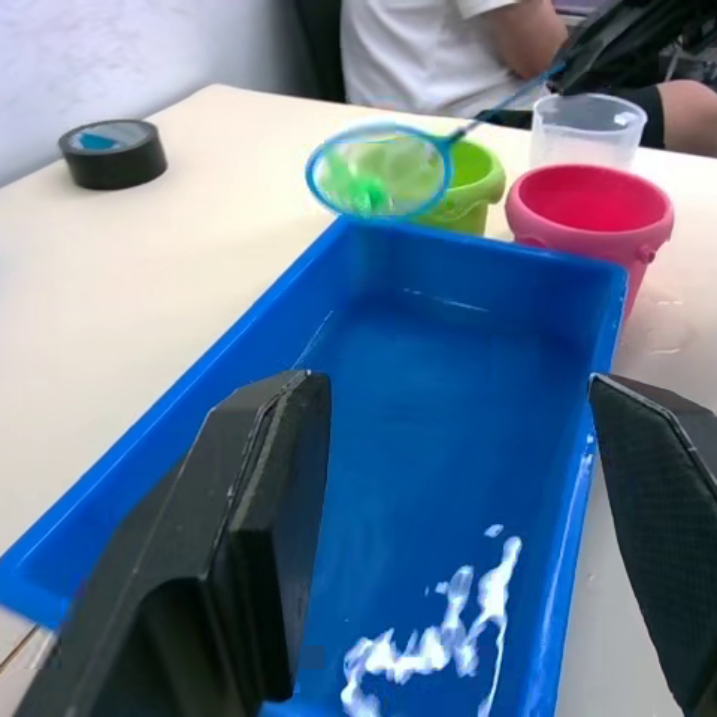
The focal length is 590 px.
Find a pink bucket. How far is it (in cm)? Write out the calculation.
Position in the image: (601, 212)
Endpoints: (526, 173), (653, 258)
Size in the image = √((653 − 526)² + (258 − 173)²) = 153 px
Physical size ≈ 9.8 cm
Distance from the camera = focal length × physical size / size in the image = 590 × 9.8 / 153 = 37.8 cm
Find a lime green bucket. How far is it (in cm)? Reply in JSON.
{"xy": [478, 182], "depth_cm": 39.1}
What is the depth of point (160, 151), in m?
0.589
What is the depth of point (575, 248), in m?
0.347
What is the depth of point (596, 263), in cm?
34.0
